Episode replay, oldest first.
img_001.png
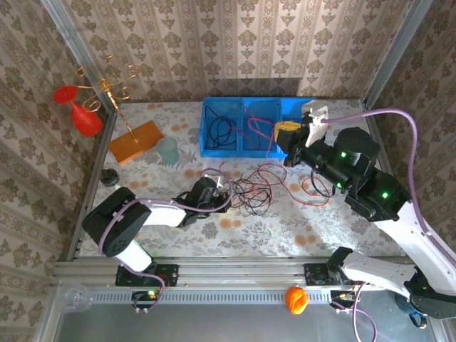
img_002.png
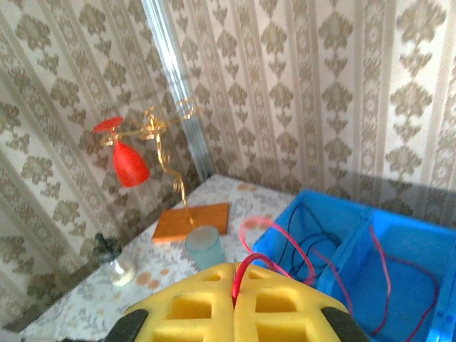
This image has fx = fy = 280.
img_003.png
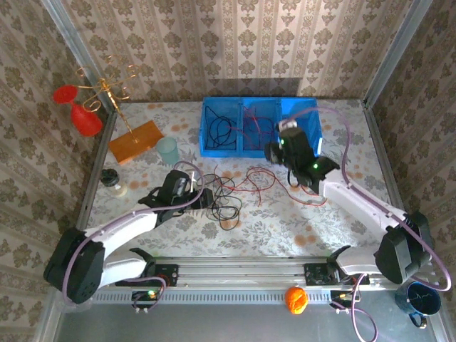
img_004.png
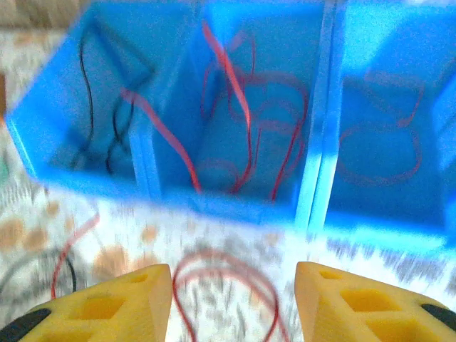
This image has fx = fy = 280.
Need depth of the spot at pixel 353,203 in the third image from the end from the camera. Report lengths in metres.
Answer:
0.578 m
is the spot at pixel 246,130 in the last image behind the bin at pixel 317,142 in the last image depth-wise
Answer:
yes
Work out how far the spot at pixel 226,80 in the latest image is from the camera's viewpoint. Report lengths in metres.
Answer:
0.398 m
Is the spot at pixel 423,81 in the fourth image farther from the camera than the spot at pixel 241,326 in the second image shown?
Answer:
yes
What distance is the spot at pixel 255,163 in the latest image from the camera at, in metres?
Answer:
0.337 m
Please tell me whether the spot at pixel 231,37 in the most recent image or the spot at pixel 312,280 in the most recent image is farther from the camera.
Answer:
the spot at pixel 231,37 in the most recent image
